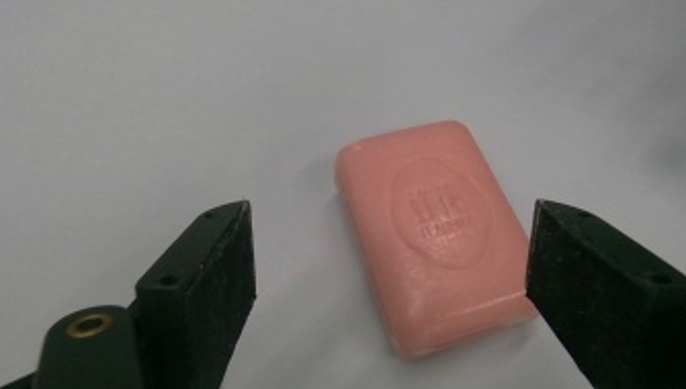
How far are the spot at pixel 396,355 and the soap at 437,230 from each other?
4.5 cm
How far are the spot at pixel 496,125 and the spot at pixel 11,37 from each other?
24.8 cm
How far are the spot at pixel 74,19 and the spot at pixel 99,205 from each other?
12.2 cm
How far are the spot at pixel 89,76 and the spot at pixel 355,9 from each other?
13.9 cm
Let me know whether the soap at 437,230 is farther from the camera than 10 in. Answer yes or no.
No
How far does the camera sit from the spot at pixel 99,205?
18.0 cm
